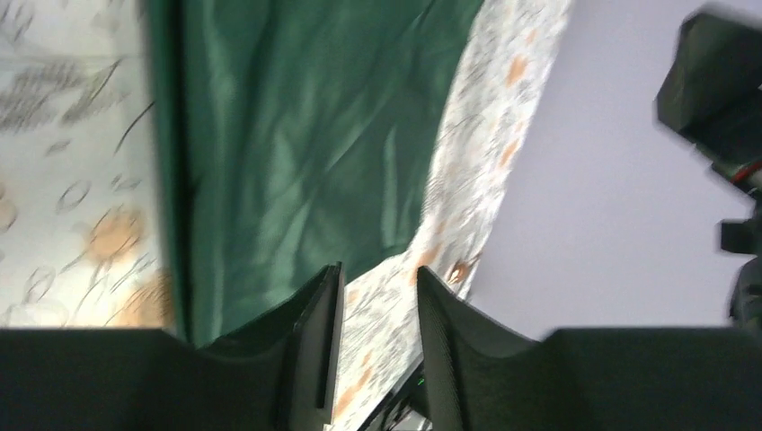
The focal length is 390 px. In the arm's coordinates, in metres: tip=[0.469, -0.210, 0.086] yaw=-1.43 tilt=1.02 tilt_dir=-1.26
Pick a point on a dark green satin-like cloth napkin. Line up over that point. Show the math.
Dark green satin-like cloth napkin: pixel (303, 83)
Spot straight below the gripper: (252, 207)
Gap right in the picture ≈ 0.042 m
Gap up in the picture ≈ 0.045 m
Picture right, in the arm's axes = (cos(yaw), sin(yaw)) = (cos(-1.43), sin(-1.43)) = (0.140, -0.990)
Picture up, in the arm's axes = (-sin(yaw), cos(yaw)) = (0.990, 0.140)
Move = gap right · picture right + gap up · picture up = 0.042 · (0.140, -0.990) + 0.045 · (0.990, 0.140) = (0.050, -0.035) m
New position = tip + move = (0.469, -0.210) + (0.050, -0.035) = (0.519, -0.245) m
Distance to move = √(0.050² + (-0.035)²) = 0.061 m
Lined up already (within 0.02 m)? 0.061 ≥ 0.02, so no
